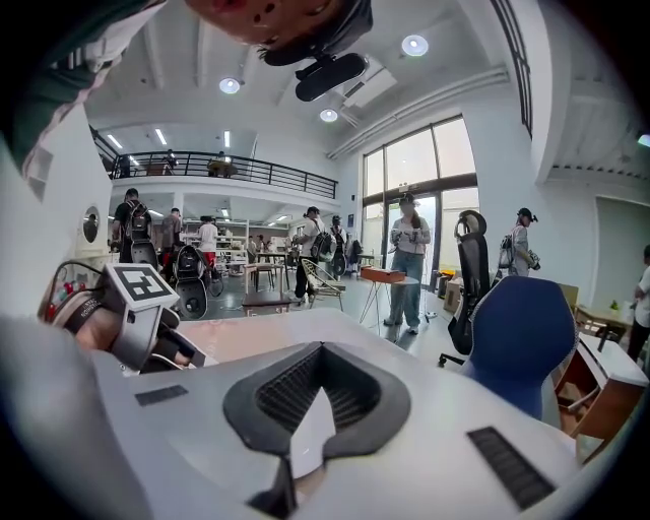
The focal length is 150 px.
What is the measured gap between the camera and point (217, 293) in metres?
2.324

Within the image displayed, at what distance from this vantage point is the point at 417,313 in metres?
1.441

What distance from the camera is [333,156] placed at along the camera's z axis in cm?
458.2

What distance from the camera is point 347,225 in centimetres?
467.9

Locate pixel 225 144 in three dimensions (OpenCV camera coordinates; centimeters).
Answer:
(-272.4, -329.2, 313.2)

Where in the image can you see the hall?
(406, 254)

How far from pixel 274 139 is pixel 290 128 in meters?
0.670

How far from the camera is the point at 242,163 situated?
135.92 inches

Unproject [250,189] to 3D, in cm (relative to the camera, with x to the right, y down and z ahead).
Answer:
(-194.3, -195.0, 351.8)

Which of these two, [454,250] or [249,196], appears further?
[249,196]

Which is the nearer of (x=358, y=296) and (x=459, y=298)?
(x=459, y=298)

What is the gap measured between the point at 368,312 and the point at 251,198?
383.0 cm

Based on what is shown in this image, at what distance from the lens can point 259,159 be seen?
367.0 centimetres

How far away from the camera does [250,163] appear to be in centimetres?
354.0

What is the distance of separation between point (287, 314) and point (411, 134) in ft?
15.944

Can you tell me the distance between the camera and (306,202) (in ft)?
14.356

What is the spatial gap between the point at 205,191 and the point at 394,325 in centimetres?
469.8

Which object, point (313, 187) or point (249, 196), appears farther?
point (313, 187)

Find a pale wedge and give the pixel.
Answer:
(304, 436)
